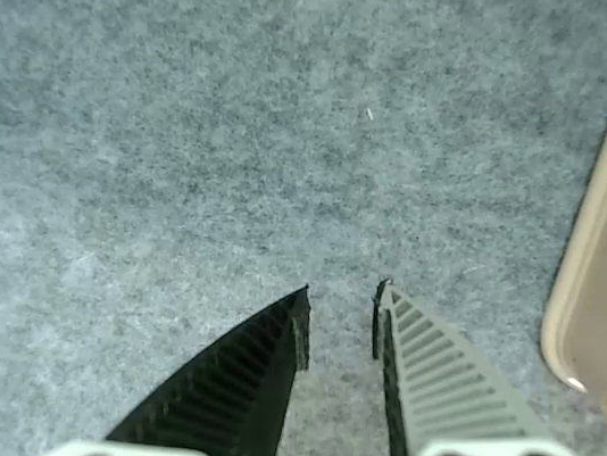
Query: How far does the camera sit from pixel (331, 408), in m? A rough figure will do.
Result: 0.14 m.
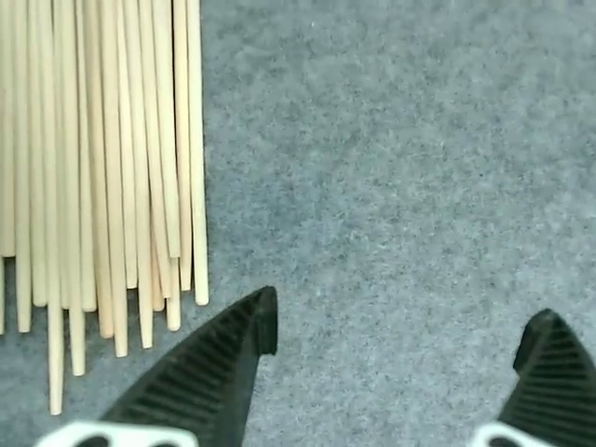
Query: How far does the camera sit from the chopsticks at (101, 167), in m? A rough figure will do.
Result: 0.17 m.
